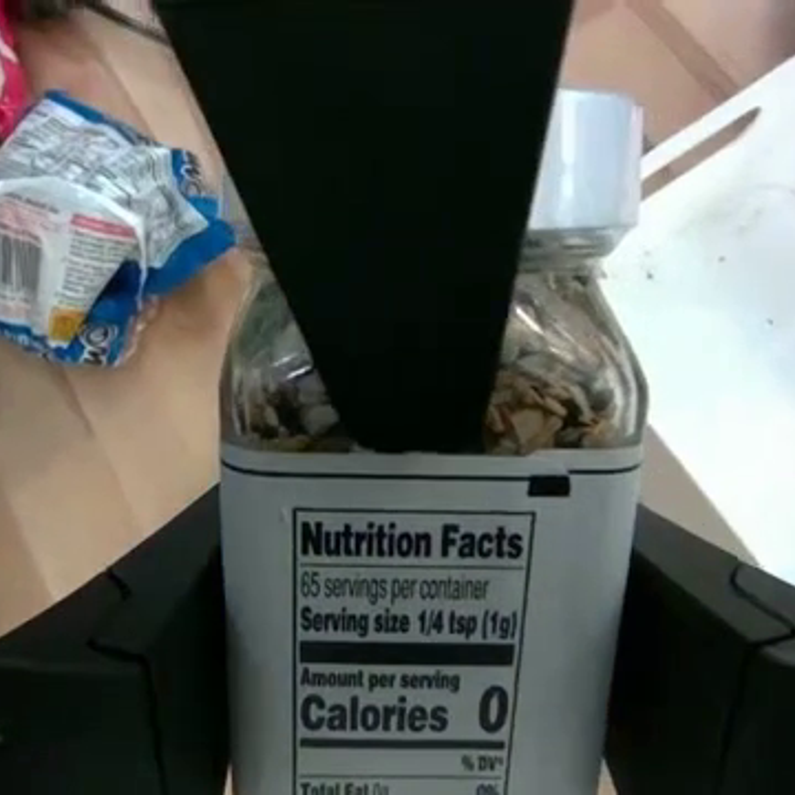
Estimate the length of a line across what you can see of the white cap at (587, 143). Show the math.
True size ~ 1.2 cm
Opposite edges: (584, 228), (590, 92)
Size in pixels = sqrt((590 - 584)**2 + (228 - 92)**2) = 136 px
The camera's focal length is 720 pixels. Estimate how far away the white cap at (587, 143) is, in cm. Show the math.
Distance = focal length * true size / size in pixels = 720 * 1.2 / 136 = 6.4 cm
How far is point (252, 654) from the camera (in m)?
0.072
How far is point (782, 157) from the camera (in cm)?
28.0
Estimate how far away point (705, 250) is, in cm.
28.0
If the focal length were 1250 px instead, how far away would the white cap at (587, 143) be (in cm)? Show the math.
Distance = focal length * true size / size in pixels = 1250 * 1.2 / 136 = 11.0 cm
